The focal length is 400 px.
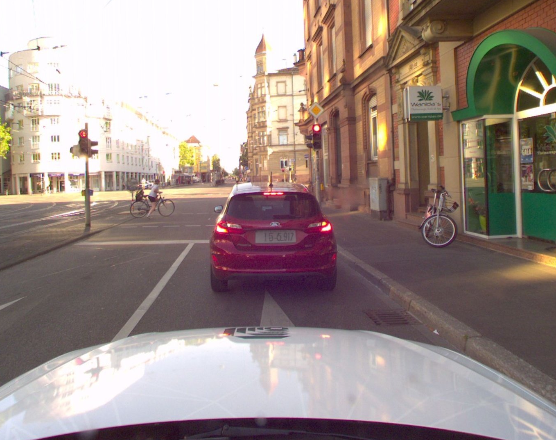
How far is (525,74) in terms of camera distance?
7.12 metres

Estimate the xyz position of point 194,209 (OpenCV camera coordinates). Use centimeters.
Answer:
(-410, -55, 1897)

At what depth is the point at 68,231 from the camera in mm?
11178

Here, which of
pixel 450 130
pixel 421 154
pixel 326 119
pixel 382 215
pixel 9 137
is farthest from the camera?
pixel 9 137

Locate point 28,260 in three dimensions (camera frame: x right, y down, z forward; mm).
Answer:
(-4822, 749, 7439)

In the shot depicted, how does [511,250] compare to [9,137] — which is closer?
[511,250]

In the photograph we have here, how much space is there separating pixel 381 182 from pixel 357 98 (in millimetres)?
4161

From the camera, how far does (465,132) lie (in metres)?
8.21

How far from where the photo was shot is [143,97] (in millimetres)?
18940

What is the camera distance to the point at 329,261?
527 centimetres

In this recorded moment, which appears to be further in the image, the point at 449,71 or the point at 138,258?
the point at 449,71

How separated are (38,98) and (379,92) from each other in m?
63.4

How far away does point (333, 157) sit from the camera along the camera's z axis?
714 inches

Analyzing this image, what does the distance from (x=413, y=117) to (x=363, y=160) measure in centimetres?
625

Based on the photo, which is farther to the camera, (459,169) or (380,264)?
(459,169)

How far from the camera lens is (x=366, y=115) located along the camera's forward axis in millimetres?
14296

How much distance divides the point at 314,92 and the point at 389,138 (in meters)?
9.85

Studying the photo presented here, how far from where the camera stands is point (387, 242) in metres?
8.53

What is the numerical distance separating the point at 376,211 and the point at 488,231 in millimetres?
4901

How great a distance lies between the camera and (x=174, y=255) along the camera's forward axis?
7.89 meters

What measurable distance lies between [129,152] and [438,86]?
76.3m

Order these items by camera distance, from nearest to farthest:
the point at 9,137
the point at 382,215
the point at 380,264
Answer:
the point at 380,264, the point at 382,215, the point at 9,137

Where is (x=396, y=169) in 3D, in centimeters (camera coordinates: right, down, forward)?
(340, -149, 1176)
